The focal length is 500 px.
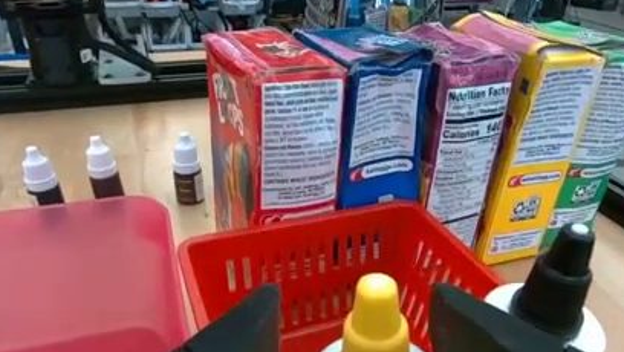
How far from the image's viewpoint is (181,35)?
6.650 feet

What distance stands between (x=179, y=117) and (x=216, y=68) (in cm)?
24.9

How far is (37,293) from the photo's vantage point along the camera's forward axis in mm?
209

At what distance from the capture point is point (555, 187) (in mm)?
273

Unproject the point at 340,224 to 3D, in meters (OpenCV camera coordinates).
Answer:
(0.013, 0.022, 0.223)

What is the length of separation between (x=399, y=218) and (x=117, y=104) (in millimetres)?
358

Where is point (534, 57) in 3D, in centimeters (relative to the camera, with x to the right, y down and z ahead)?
(10.2, -5.4, 23.1)

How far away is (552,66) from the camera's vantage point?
231 millimetres

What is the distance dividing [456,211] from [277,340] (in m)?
0.184

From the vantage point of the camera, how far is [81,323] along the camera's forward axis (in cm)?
22.2

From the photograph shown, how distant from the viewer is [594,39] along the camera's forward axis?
26.8cm

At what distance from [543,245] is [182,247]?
21.9cm

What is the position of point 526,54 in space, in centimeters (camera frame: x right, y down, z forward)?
(9.9, -5.6, 23.4)

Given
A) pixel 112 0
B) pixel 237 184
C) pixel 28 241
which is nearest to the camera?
pixel 28 241

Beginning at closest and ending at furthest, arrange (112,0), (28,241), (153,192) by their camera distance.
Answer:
(28,241)
(153,192)
(112,0)

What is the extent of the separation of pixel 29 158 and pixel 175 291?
178mm

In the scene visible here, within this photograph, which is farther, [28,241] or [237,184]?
[237,184]

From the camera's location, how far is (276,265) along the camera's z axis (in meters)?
0.219

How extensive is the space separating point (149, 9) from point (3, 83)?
1.599 m

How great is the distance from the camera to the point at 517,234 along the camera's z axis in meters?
0.280

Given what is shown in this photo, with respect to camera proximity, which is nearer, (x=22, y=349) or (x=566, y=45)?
(x=22, y=349)

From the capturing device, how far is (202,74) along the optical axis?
0.533 metres
